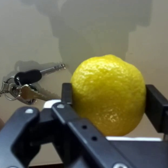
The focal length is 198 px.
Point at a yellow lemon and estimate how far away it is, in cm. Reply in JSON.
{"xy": [108, 108], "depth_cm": 14.6}
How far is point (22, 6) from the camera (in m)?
0.223
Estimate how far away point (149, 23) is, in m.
0.201
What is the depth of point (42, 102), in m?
0.238
